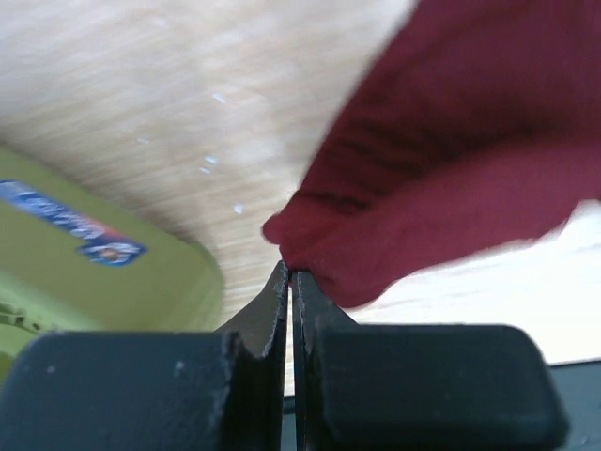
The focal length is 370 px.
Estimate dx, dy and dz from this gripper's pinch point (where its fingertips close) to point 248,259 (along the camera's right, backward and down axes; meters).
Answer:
(-0.047, -0.203, 0.012)

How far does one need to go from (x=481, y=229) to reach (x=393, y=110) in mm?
116

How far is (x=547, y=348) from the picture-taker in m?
0.337

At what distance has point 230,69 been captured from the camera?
0.968 feet

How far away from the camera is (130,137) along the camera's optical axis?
0.328 meters

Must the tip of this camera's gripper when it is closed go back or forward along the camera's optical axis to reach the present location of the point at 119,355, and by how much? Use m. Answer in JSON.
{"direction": "back", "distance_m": 0.117}

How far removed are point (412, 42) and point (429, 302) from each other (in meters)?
0.219

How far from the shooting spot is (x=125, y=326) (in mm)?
207

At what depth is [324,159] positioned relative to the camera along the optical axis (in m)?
0.306

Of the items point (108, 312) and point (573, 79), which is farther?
point (573, 79)

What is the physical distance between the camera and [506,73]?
10.14 inches

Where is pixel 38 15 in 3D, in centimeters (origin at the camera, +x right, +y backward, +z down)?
(-21.9, -30.4, -17.6)

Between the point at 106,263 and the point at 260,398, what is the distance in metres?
0.228

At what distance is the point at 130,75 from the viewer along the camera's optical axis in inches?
12.16

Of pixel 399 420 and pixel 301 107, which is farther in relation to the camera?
pixel 301 107

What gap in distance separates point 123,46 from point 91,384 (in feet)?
1.118

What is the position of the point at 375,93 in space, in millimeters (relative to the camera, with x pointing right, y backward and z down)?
(56, -282, -103)

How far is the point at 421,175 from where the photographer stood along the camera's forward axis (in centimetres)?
29.5

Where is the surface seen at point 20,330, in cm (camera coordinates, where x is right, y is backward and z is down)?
(-30.9, -40.1, 11.3)

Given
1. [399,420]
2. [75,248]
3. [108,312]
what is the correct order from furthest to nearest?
[75,248] → [108,312] → [399,420]

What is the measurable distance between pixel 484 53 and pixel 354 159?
0.383 feet

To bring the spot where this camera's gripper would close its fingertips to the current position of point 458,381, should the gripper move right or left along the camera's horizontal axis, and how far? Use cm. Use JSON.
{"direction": "right", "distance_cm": 1.7}

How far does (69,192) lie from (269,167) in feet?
0.564

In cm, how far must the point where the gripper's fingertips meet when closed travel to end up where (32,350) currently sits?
11.8

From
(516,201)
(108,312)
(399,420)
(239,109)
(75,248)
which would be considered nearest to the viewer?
(399,420)

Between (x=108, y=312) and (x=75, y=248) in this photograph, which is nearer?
(x=108, y=312)

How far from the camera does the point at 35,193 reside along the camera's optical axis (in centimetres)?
28.4
